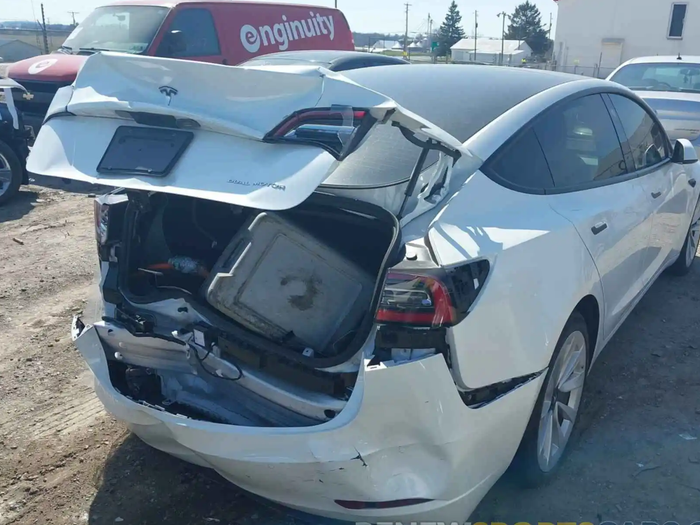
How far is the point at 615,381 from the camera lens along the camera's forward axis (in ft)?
12.2

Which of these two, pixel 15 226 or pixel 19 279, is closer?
pixel 19 279

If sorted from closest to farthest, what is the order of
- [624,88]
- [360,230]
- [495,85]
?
[360,230]
[495,85]
[624,88]

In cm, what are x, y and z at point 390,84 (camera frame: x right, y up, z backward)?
(21, 92, -330)

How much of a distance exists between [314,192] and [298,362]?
642mm

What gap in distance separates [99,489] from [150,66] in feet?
5.95

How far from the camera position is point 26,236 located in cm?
636

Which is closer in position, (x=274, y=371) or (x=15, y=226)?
(x=274, y=371)

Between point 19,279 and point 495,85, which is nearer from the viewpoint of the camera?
point 495,85

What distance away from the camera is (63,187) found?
8.52 meters

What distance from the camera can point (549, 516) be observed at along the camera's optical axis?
268cm

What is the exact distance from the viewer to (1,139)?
7.46m

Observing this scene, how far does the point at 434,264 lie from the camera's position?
2060 mm

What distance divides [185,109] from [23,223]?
17.7 feet

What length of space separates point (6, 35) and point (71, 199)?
52709 mm

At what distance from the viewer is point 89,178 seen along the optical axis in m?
2.26

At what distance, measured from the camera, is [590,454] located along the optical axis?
3.07m

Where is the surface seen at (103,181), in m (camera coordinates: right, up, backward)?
(-0.84, 0.28, -2.22)

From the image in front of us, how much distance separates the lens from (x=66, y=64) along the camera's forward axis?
361 inches

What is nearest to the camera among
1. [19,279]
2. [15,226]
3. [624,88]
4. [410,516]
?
[410,516]

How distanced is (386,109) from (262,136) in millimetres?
416

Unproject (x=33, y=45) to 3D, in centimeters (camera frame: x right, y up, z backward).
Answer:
(-2154, 1481, -4415)

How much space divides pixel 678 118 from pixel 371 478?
686 centimetres
